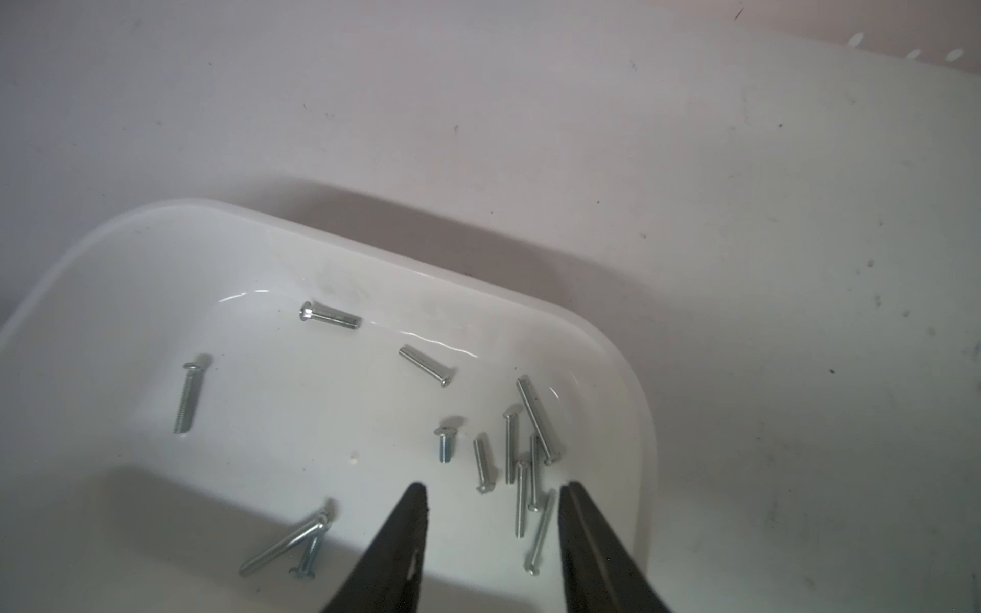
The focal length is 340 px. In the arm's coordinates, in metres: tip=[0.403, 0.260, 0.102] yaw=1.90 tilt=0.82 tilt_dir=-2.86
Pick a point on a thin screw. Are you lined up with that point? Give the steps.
Thin screw: at (533, 556)
Going straight down, the gripper lands at: (482, 473)
Offset right in the image ≈ 0.025 m
Offset up in the image ≈ -0.034 m
Image right, in the arm's axes = (cos(yaw), sin(yaw)) = (cos(1.90), sin(1.90)) = (-0.323, 0.946)
Image up, in the arm's axes = (-sin(yaw), cos(yaw)) = (-0.946, -0.323)
Move = offset right * image right + offset up * image up = 0.025 * (-0.323, 0.946) + (-0.034) * (-0.946, -0.323) = (0.024, 0.035) m
Target = tip + move = (0.403, 0.260) + (0.024, 0.035) = (0.427, 0.295) m
Distance to move = sqrt(0.024^2 + 0.035^2) = 0.042 m
Lined up (within 0.02 m)? 0.042 >= 0.02, so no
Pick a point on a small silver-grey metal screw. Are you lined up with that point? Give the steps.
Small silver-grey metal screw: at (485, 486)
Going straight down, the gripper lands at: (482, 473)
Offset right in the image ≈ 0.001 m
Offset up in the image ≈ -0.006 m
Image right, in the arm's axes = (cos(yaw), sin(yaw)) = (cos(1.90), sin(1.90)) = (-0.323, 0.946)
Image up, in the arm's axes = (-sin(yaw), cos(yaw)) = (-0.946, -0.323)
Move = offset right * image right + offset up * image up = 0.001 * (-0.323, 0.946) + (-0.006) * (-0.946, -0.323) = (0.005, 0.003) m
Target = tip + move = (0.403, 0.260) + (0.005, 0.003) = (0.408, 0.263) m
Distance to move = sqrt(0.005^2 + 0.003^2) = 0.006 m
Lined up (within 0.02 m)? 0.006 < 0.02, so yes
